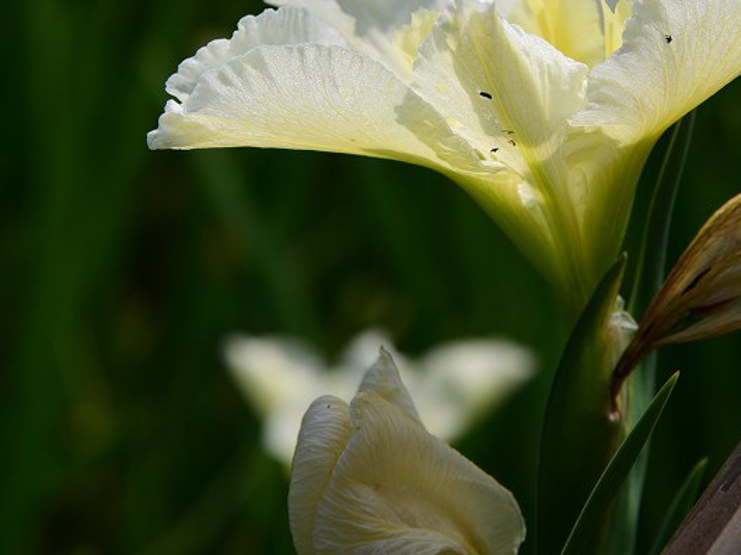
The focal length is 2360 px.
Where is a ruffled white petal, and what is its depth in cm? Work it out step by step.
Location: (313, 110)
Edges: (168, 101), (475, 153)
Size in pixels = √((475 − 168)² + (153 − 101)²) = 311 px
True size ≈ 4.8 cm
Depth = focal length × true size / size in pixels = 2360 × 4.8 / 311 = 36.4 cm
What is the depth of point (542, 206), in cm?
38.5
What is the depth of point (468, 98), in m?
0.373
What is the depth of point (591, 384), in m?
0.368
